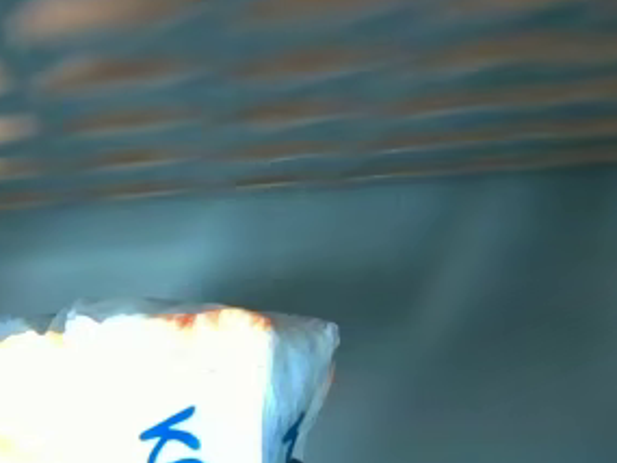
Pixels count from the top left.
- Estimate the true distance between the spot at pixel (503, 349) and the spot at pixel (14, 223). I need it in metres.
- 0.159 m
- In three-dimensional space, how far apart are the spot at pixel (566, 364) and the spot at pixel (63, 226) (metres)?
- 0.163 m
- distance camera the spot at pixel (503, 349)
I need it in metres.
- 0.224 m
